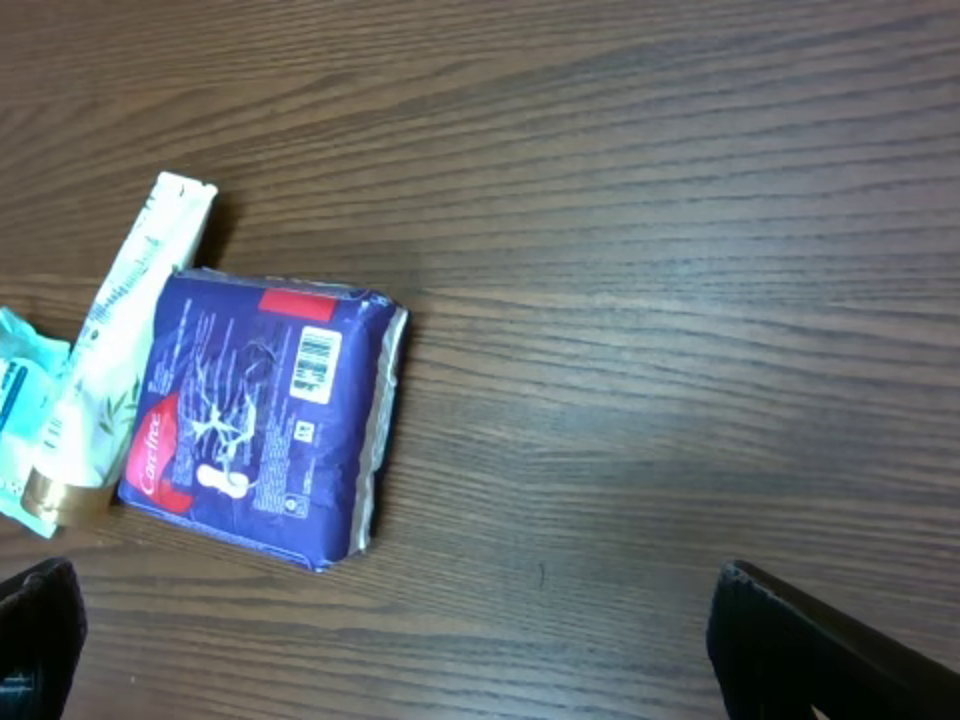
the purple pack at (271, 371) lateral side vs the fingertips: left
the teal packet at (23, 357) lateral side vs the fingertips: left
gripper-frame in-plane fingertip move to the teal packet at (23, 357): left: 23.2 centimeters / down: 9.6 centimeters
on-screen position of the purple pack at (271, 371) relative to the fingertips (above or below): above
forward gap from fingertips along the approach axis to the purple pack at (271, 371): 19.7 centimeters
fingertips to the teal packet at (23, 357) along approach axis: 29.3 centimeters
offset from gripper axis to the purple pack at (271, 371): left: 5.7 centimeters / down: 5.8 centimeters
